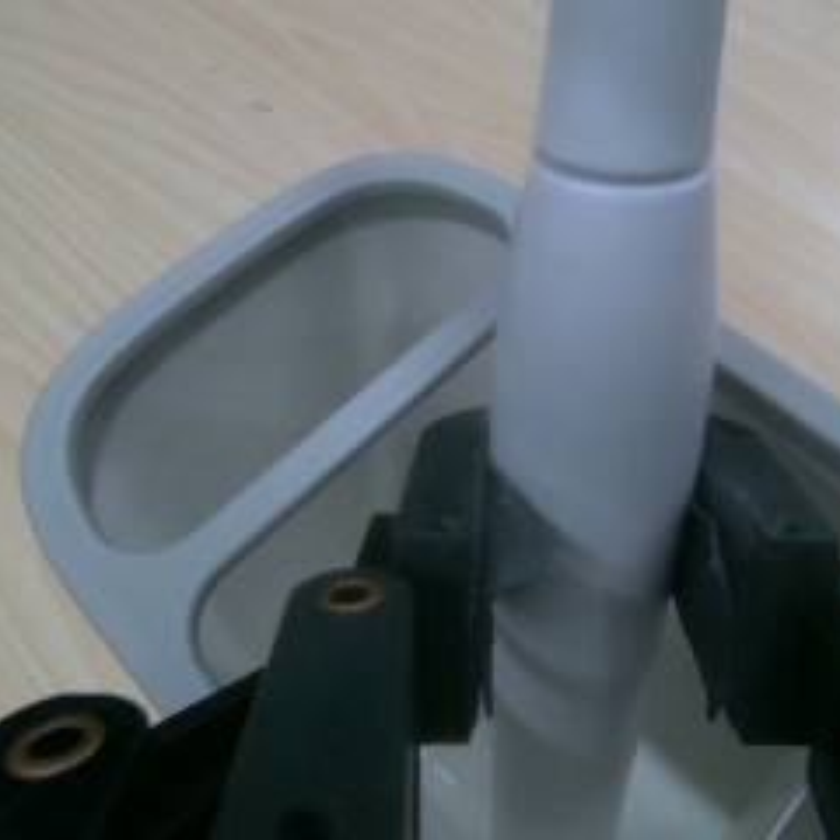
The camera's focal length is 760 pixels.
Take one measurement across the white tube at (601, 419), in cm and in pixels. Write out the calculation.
True size ≈ 2.4 cm
Edge pixels: (491, 413), (701, 425)
Size in pixels = √((701 - 491)² + (425 - 413)²) = 210 px
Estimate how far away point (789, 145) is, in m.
0.27
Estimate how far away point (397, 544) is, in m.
0.07
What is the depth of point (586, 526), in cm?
8.8
